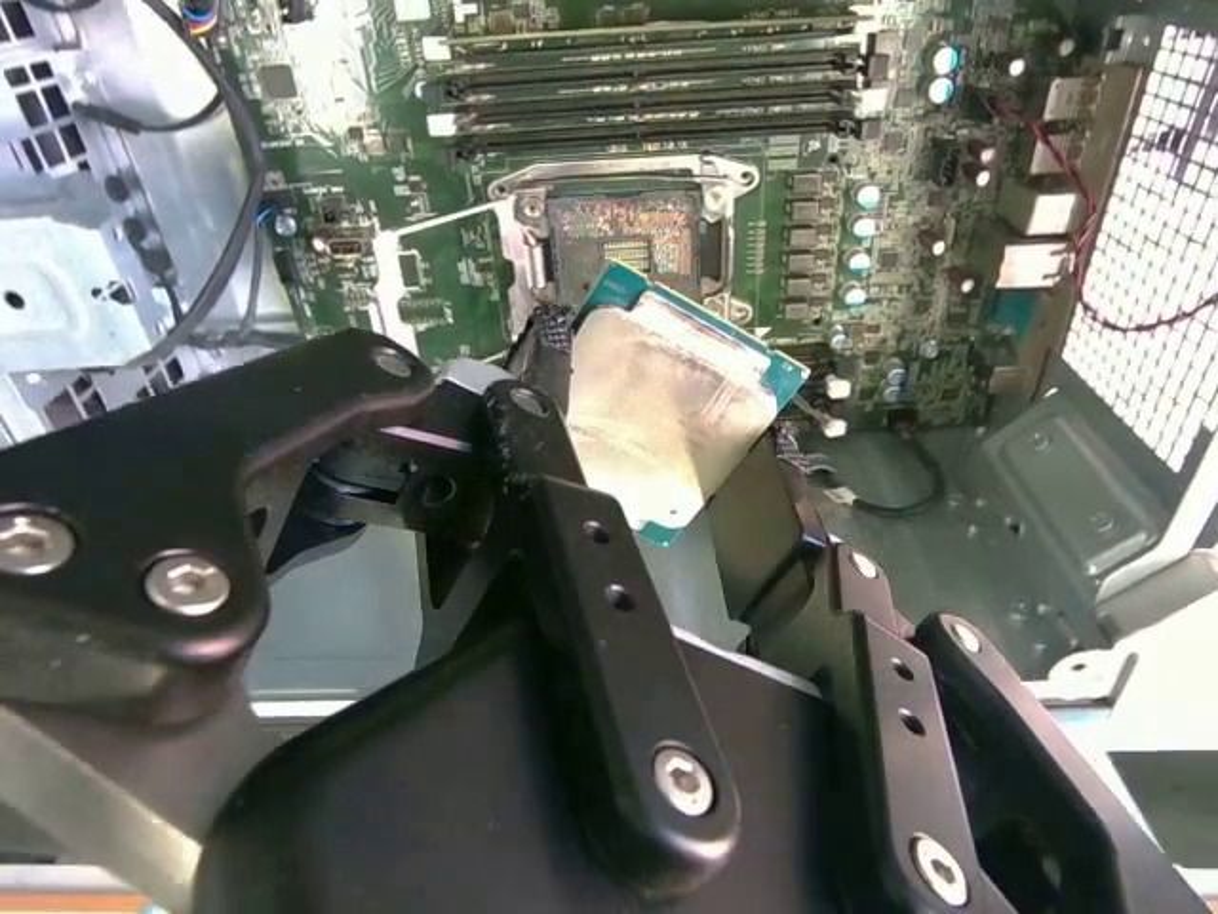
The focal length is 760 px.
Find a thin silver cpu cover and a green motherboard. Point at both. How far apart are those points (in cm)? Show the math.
Thin silver cpu cover: pixel (674, 389), depth ≈ 14.4 cm
Green motherboard: pixel (802, 162), depth ≈ 28.1 cm
Offset across the image ≈ 11.4 cm
Depth offset = 28.1 - 14.4 = 13.7 cm
Total distance = √(offset across the image² + depth offset²) = √(11.4² + 13.7²) = 17.8 cm
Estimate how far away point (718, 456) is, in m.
0.152
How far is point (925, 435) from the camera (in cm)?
34.6
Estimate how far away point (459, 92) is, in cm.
26.0
